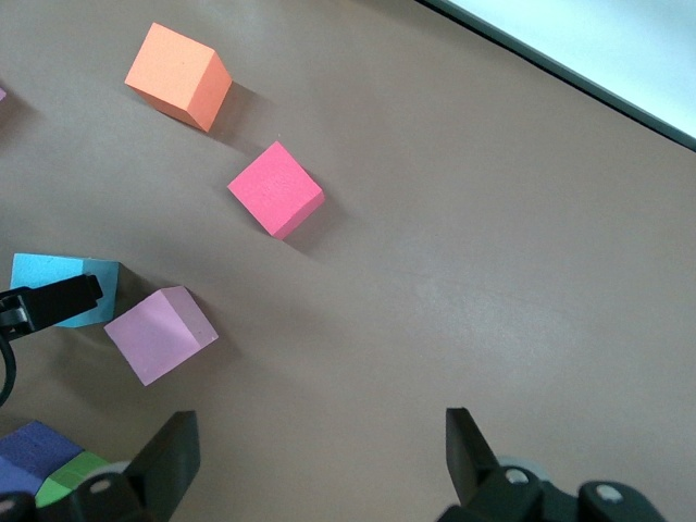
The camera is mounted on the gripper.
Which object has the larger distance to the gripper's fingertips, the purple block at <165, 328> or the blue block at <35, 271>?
blue block

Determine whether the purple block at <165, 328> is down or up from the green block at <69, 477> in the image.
up

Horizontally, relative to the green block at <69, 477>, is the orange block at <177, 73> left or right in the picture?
right

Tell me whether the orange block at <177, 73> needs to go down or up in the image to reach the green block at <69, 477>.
down

